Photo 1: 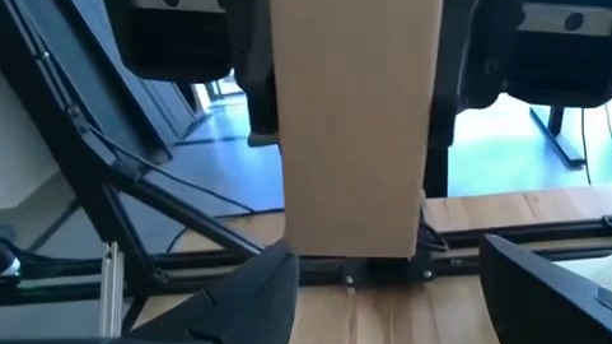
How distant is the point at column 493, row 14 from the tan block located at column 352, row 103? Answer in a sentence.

The point at column 493, row 14 lies at a distance from the tan block located at column 352, row 103 of about 2.8 in.

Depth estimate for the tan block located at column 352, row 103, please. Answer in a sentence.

The tan block located at column 352, row 103 lies at roughly 3.2 in from the camera.

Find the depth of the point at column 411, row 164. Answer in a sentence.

Along the camera's viewing axis, the point at column 411, row 164 is 3.3 in out.

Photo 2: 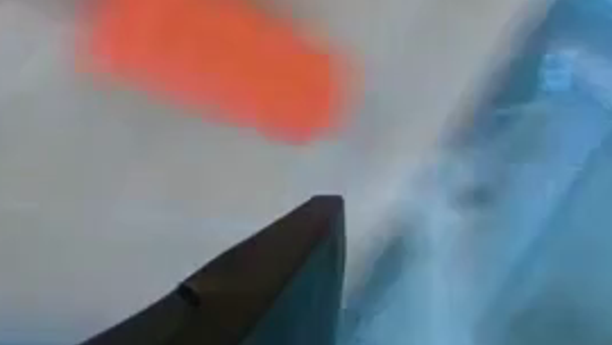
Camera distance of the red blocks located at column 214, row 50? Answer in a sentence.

In camera coordinates, the red blocks located at column 214, row 50 have a depth of 8.2 in.

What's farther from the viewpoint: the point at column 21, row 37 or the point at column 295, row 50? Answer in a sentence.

In this photo, of the point at column 21, row 37 and the point at column 295, row 50, the more distant one is the point at column 295, row 50.

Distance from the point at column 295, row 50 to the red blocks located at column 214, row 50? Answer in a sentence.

The straight-line distance between the red blocks located at column 214, row 50 and the point at column 295, row 50 is 0.9 in.

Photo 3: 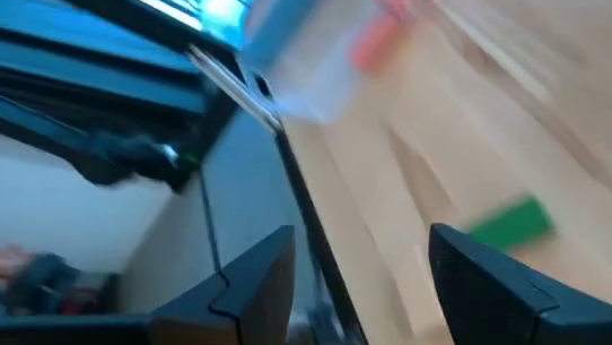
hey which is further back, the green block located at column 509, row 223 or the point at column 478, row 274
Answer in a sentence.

From the camera's viewpoint, the farther of the green block located at column 509, row 223 and the point at column 478, row 274 is the green block located at column 509, row 223.

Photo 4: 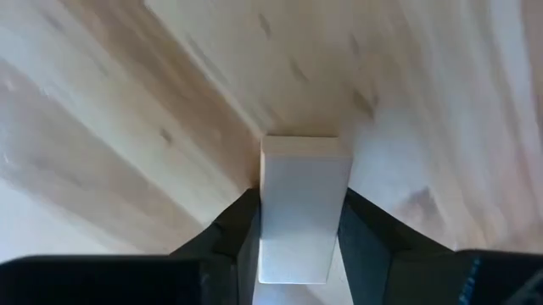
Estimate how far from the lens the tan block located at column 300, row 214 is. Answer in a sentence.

The distance between the lens and the tan block located at column 300, row 214 is 3.8 in.

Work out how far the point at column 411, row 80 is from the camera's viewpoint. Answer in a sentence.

The point at column 411, row 80 appears at a camera distance of 3.6 in.

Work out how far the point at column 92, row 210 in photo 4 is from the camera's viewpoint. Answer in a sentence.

The distance between the camera and the point at column 92, row 210 in photo 4 comes out to 4.4 in.

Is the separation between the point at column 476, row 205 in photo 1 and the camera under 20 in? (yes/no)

No

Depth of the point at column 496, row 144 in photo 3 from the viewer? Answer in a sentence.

The scene depth at the point at column 496, row 144 in photo 3 is 10.6 in.

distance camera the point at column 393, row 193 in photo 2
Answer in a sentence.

The point at column 393, row 193 in photo 2 appears at a camera distance of 10.8 in.

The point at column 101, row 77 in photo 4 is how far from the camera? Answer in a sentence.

The distance between the lens and the point at column 101, row 77 in photo 4 is 3.4 in.

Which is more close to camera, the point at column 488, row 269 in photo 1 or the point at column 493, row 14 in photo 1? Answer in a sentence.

Of the point at column 488, row 269 in photo 1 and the point at column 493, row 14 in photo 1, nearest the camera position is the point at column 488, row 269 in photo 1.

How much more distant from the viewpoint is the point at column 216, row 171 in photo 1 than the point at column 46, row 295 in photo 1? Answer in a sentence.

The depth gap between the point at column 46, row 295 in photo 1 and the farther point at column 216, row 171 in photo 1 is 84.7 in.

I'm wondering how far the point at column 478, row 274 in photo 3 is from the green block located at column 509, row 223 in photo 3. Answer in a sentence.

The point at column 478, row 274 in photo 3 lies at a distance from the green block located at column 509, row 223 in photo 3 of about 7.5 in.

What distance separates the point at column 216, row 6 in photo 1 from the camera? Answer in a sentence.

Measured from the camera, the point at column 216, row 6 in photo 1 is 5.6 in away.

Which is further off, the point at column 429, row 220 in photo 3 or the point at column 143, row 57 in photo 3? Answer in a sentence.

In terms of distance to the camera, between the point at column 429, row 220 in photo 3 and the point at column 143, row 57 in photo 3 the larger belongs to the point at column 143, row 57 in photo 3.

